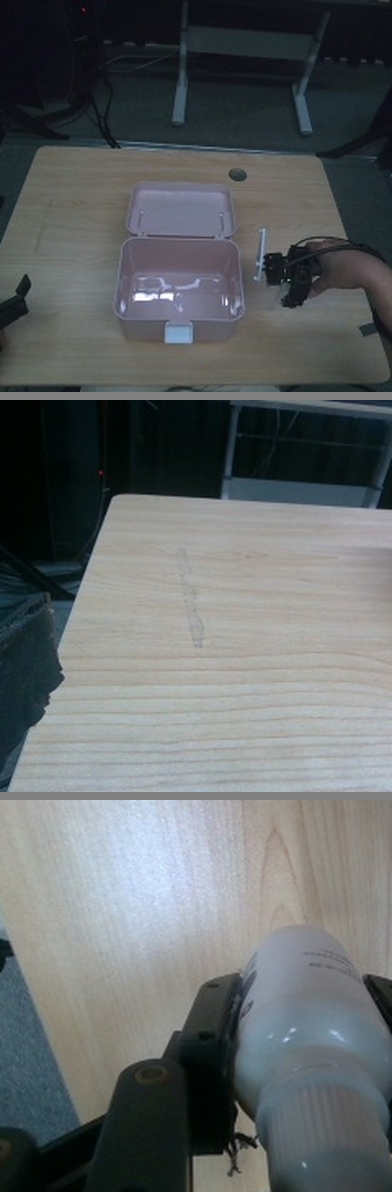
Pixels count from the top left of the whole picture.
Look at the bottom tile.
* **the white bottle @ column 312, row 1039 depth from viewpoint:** 3 in
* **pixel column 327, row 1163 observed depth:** 2 in
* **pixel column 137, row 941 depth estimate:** 7 in
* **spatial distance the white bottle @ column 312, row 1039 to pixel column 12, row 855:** 6 in
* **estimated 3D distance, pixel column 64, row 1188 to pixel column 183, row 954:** 5 in
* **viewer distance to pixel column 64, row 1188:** 3 in
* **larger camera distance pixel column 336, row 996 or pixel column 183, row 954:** pixel column 183, row 954
